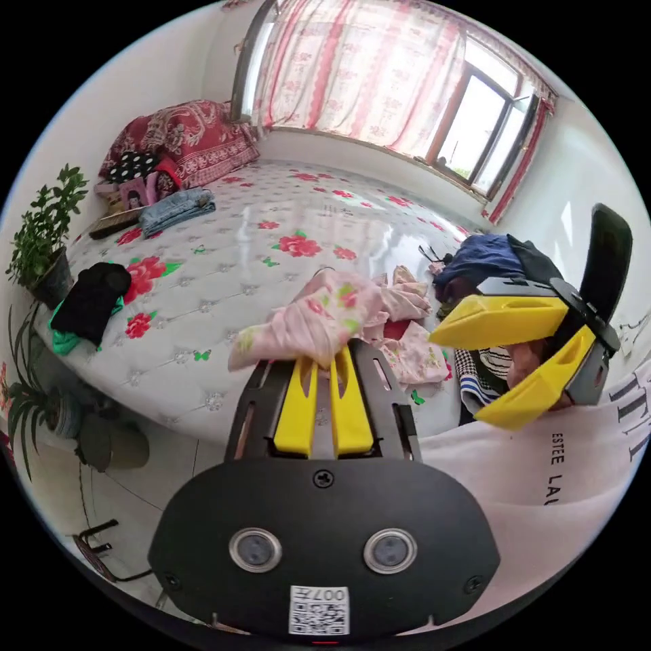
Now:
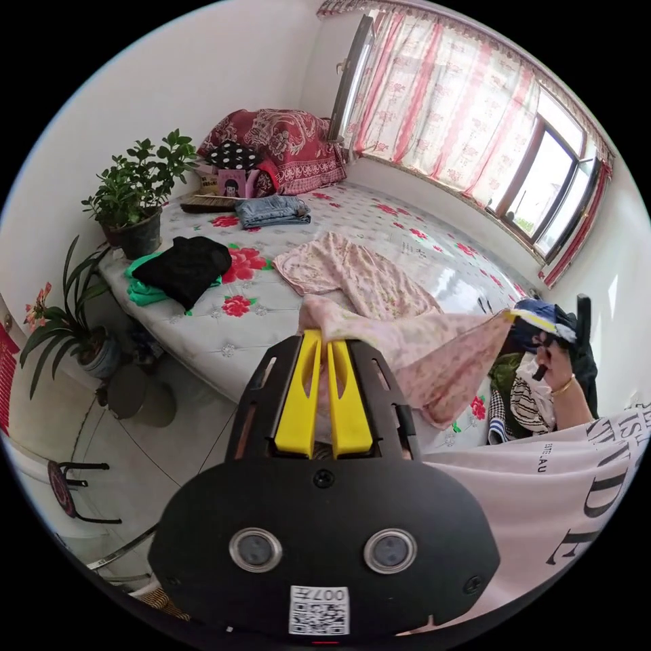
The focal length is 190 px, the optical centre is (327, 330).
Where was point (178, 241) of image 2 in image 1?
[81, 275]
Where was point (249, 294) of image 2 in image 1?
[149, 308]
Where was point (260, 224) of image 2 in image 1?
[161, 227]
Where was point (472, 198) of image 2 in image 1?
[400, 149]
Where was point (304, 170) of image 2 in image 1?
[209, 158]
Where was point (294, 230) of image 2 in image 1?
[198, 223]
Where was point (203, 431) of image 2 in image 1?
[178, 459]
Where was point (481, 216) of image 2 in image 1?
[411, 166]
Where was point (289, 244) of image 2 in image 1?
[191, 239]
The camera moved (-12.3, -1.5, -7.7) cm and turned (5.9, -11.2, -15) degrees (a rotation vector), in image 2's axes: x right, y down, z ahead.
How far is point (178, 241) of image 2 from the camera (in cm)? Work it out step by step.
Same point in image 1: (81, 275)
Lens distortion: too large to triangulate
Depth by eye ≈ 47.9 cm
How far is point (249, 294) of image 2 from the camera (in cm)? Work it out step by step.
Same point in image 1: (149, 308)
Lens distortion: too large to triangulate
Depth by eye ≈ 52.1 cm
